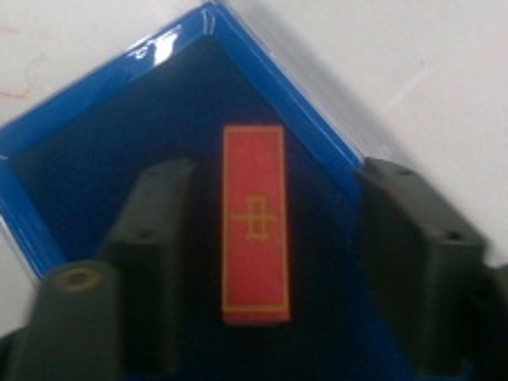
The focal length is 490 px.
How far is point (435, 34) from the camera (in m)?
0.156
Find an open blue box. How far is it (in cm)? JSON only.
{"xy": [95, 113], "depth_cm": 13.2}
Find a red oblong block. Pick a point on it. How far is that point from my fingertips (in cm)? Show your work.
Where the fingertips would meet: at (270, 198), depth ≈ 11.2 cm
Red oblong block: at (256, 222), depth ≈ 8.8 cm
Forward = object depth − fingertip depth = 8.8 − 11.2 = -2.4 cm
Right of the fingertips ≈ -0.4 cm
Down from the fingertips ≈ 0.3 cm
Distance = √(forward² + right² + down²) = √((-2.4)² + (-0.4)² + 0.3²) = 2.5 cm
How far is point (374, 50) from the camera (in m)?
0.155
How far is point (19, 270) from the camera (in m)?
0.133
